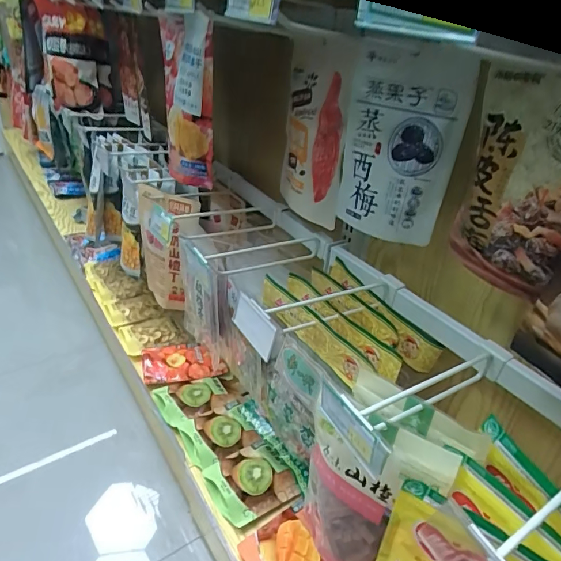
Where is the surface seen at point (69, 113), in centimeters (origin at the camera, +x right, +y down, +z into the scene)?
(-56.4, -44.5, 114.6)

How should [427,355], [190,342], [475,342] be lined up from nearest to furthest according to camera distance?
[475,342] < [427,355] < [190,342]

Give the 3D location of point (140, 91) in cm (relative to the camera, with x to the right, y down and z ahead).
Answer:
(-29.0, -39.2, 88.9)

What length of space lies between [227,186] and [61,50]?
2.037 ft

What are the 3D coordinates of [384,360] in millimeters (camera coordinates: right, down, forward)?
(117, 90, 483)

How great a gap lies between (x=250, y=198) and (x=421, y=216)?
41.4 cm

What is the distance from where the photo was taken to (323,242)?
2.166 ft

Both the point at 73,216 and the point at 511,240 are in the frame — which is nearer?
the point at 511,240

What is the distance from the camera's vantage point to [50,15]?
3.404 ft

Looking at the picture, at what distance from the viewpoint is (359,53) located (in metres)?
0.465

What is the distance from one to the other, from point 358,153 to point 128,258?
60.3 centimetres

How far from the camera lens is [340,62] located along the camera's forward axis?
0.495 m

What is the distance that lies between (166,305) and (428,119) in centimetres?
62.3

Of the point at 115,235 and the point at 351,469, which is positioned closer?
the point at 351,469

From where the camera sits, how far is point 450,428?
16.24 inches

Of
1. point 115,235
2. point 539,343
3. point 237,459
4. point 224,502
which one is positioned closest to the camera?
point 539,343

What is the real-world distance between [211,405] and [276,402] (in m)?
0.221

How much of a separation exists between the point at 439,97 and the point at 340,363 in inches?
11.97

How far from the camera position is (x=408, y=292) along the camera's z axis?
55.2cm

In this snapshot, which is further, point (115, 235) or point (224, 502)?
point (115, 235)

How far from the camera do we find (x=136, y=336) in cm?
93.7

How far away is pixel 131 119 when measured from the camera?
1.057 meters

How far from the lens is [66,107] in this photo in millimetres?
1142
